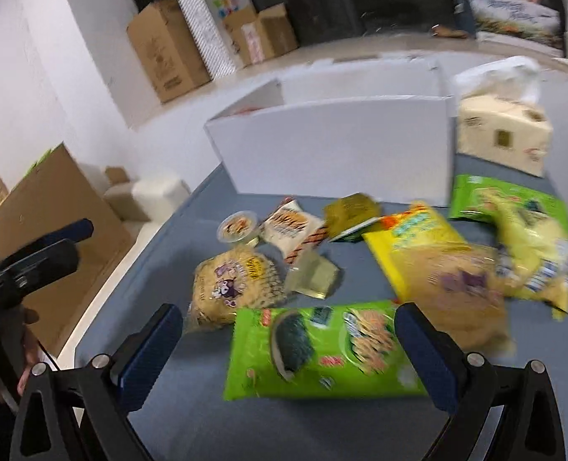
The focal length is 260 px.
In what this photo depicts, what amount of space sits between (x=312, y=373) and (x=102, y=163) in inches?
54.64

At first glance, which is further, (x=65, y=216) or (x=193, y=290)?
(x=65, y=216)

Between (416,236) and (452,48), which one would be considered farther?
(452,48)

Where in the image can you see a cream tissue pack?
[503,133]

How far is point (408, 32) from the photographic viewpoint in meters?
0.609

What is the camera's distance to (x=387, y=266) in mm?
192

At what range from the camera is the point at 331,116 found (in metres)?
0.218

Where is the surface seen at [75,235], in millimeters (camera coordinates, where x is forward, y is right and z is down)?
(177, -188, 4)

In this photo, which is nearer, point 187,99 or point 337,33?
point 187,99

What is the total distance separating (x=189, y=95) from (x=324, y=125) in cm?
62.8

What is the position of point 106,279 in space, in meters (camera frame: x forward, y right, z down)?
(0.766, -0.647, 0.179)

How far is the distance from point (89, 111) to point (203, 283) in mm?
1084

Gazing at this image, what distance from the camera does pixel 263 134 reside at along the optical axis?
10.66 inches

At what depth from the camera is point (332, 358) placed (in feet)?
0.504

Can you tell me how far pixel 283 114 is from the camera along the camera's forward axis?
0.785 feet

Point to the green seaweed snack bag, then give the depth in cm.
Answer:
(324, 351), 15.8 cm

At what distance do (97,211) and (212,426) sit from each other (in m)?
0.859

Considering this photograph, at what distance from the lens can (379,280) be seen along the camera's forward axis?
0.662 ft

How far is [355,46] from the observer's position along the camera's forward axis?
489mm
